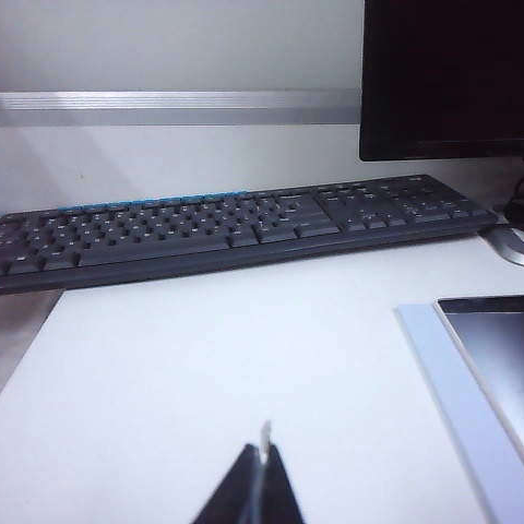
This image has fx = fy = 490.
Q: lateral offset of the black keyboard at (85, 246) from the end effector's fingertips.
Left: 17.5 centimeters
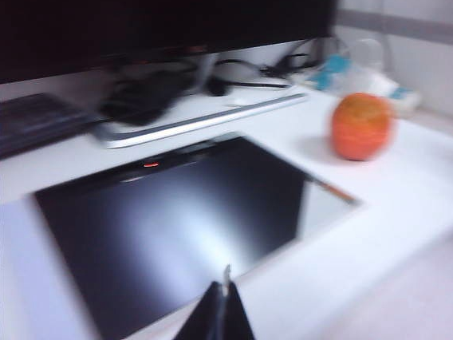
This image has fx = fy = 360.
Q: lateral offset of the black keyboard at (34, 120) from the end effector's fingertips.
Left: 25.4 centimeters
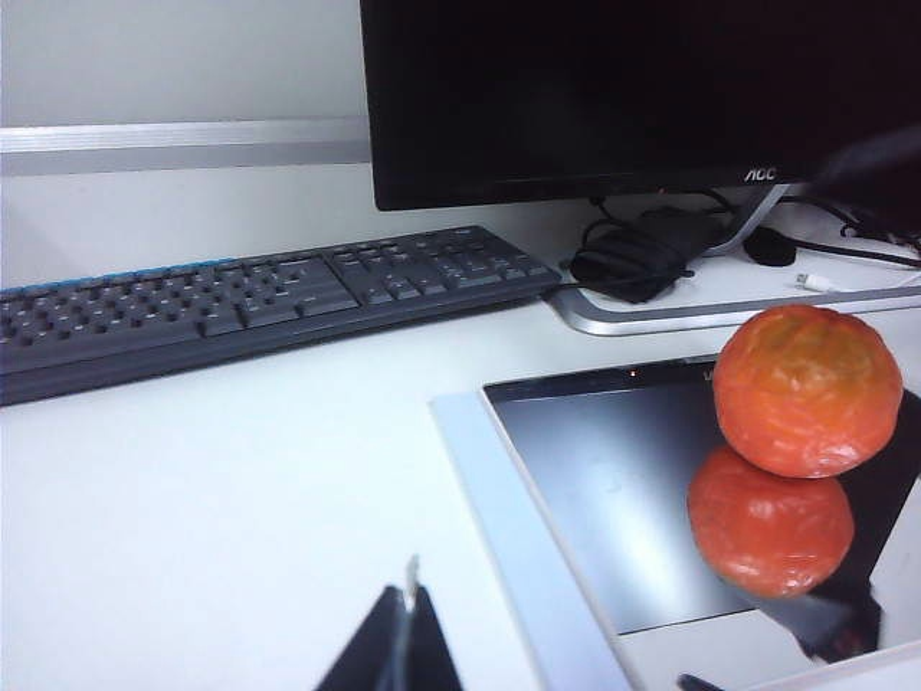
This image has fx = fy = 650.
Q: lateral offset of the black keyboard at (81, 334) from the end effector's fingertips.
Left: 21.8 centimeters
